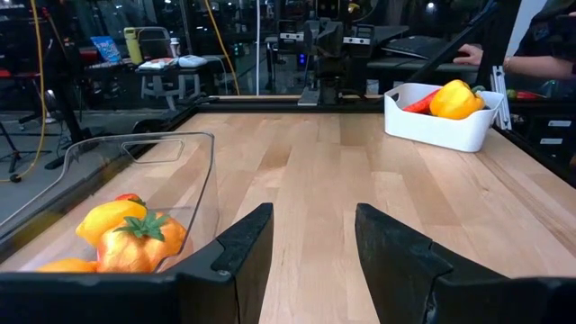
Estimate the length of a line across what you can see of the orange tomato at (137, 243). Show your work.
True size ≈ 7.4 cm
Endpoints: (98, 243), (182, 243)
Apparent size = 182 − 98 = 84 px
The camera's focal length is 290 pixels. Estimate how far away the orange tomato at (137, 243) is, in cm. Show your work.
Distance = focal length × true size / apparent size = 290 × 7.4 / 84 = 25.5 cm
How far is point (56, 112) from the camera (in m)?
2.755
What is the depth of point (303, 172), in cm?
48.9
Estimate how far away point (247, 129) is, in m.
0.684
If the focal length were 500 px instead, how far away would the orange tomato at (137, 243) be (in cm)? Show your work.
Distance = focal length × true size / apparent size = 500 × 7.4 / 84 = 44.0 cm
